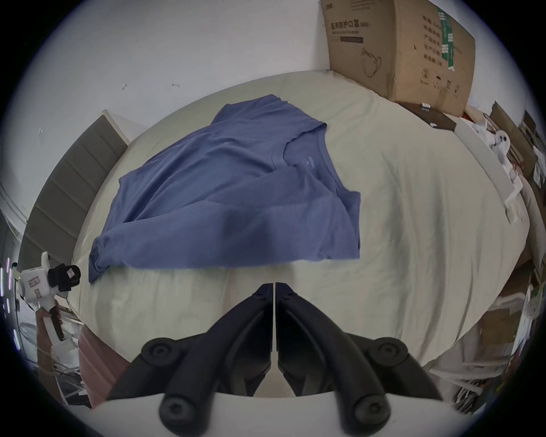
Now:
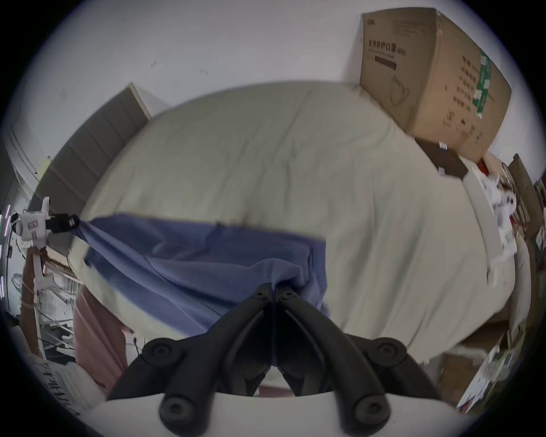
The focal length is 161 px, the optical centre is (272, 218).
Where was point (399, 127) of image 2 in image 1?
[380, 96]
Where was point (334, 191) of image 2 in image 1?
[342, 157]
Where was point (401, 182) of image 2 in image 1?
[402, 139]
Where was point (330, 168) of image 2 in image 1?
[330, 137]
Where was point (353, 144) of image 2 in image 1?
[344, 115]
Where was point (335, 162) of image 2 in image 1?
[333, 131]
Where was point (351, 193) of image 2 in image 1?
[360, 155]
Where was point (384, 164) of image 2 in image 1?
[380, 126]
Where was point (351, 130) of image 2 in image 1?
[337, 104]
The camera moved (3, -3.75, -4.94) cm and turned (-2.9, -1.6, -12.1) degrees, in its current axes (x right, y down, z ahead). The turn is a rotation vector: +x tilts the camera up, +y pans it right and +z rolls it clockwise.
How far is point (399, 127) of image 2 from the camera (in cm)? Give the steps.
Match in image 1: (380, 96)
Lens distortion: too large to triangulate
Depth ≈ 39.4 cm
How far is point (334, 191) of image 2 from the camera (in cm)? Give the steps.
Match in image 1: (342, 157)
Lens distortion: too large to triangulate
Depth ≈ 28.6 cm
